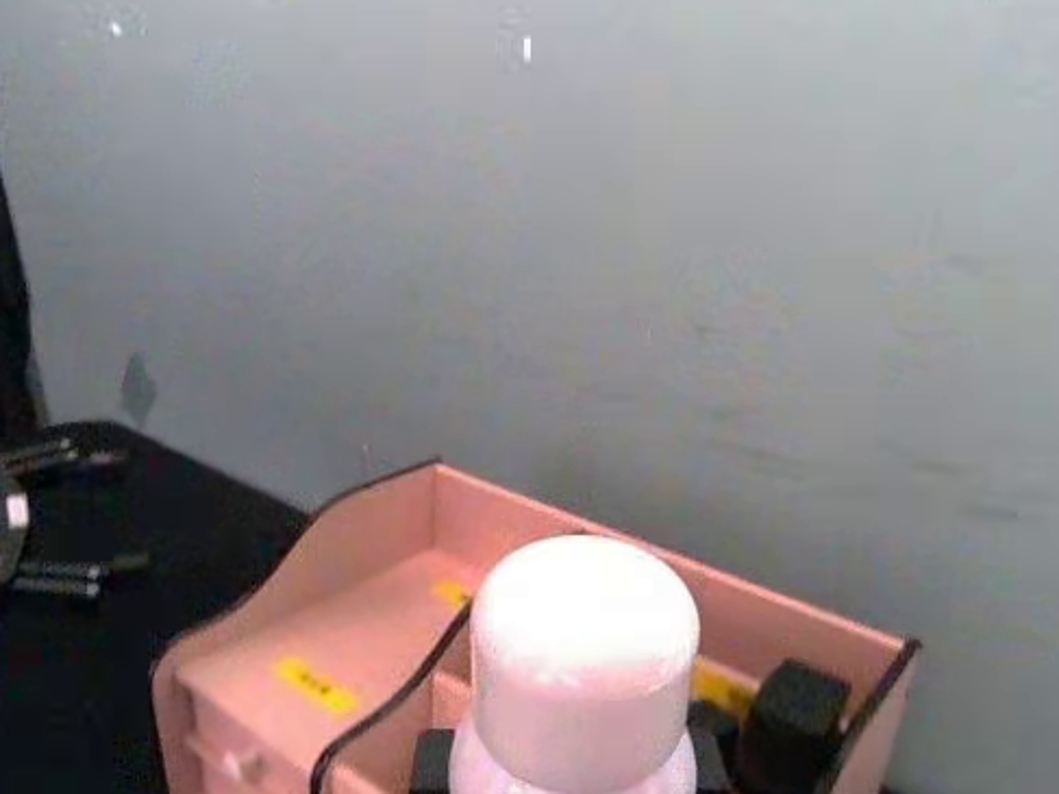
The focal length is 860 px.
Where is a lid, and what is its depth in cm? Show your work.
Location: (586, 627)
Endpoints: (584, 536), (584, 792)
Apparent size = 792 − 536 = 256 px
Physical size ≈ 3.7 cm
Distance = focal length × physical size / apparent size = 860 × 3.7 / 256 = 12.4 cm
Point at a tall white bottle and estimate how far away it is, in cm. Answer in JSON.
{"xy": [570, 773], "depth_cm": 11.8}
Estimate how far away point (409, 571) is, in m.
0.489
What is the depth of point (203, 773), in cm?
42.1
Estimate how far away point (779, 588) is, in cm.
48.6
